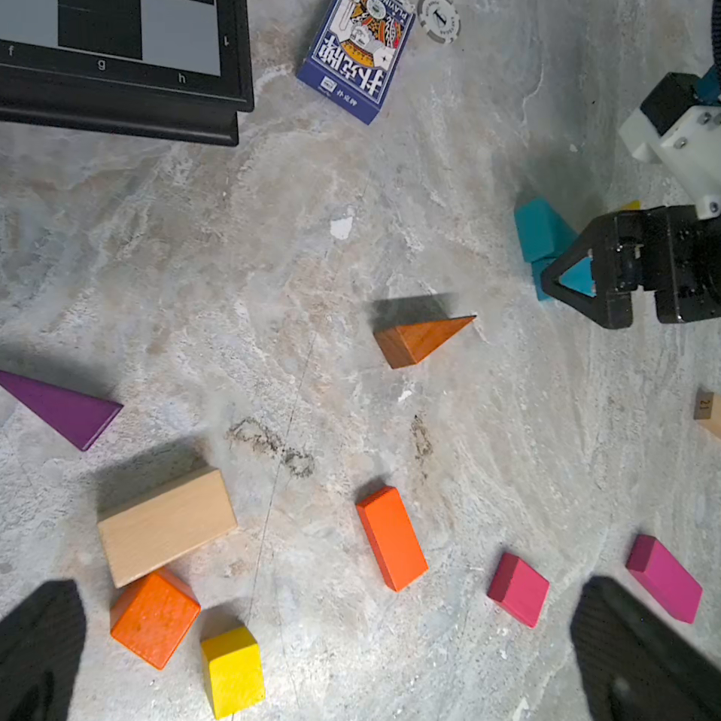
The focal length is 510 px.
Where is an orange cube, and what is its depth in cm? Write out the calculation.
Location: (155, 610)
Endpoints: (123, 592), (185, 636)
Span in pixels = sqrt((185 - 123)**2 + (636 - 592)**2) = 76 px
Real span ~ 3.4 cm
Distance = focal length * real span / span in pixels = 510 * 3.4 / 76 = 22.8 cm
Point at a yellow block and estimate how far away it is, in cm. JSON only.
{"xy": [230, 651], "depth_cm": 24.4}
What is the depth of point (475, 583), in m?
0.33
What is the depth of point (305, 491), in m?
0.29
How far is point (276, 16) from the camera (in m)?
0.34
